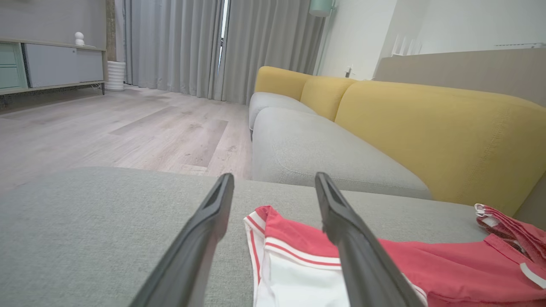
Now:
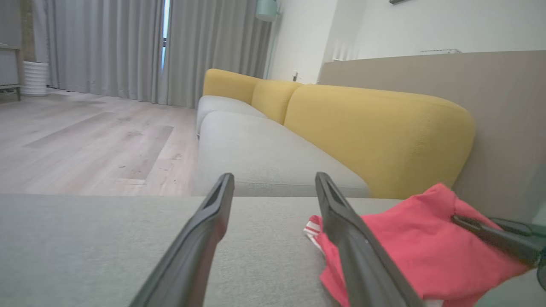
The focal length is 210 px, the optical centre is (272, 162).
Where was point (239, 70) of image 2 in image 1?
[290, 67]
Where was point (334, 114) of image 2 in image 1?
[392, 112]
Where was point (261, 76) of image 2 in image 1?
[311, 72]
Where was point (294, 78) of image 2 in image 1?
[347, 74]
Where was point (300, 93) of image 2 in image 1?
[353, 89]
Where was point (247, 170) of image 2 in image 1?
[305, 163]
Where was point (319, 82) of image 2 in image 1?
[375, 79]
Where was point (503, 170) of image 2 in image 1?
out of view
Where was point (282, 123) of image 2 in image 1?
[333, 119]
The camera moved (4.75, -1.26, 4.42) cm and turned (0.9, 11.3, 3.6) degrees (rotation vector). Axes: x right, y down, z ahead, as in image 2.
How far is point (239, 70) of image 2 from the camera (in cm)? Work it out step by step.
Match in image 1: (290, 67)
Lens distortion: small
With the camera's turn undone = (290, 67) rotated by (-0.9, -11.3, -3.6) degrees = (243, 71)
Shift in x = 243 − 239 = 4 px, too small to triangulate
Depth by eye ≈ 336.0 cm
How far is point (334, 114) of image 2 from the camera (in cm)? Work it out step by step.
Match in image 1: (392, 112)
Lens distortion: small
With the camera's turn undone = (392, 112) rotated by (-0.9, -11.3, -3.6) degrees = (339, 114)
Shift in x = 339 − 334 = 5 px, too small to triangulate
Depth by eye ≈ 106.7 cm
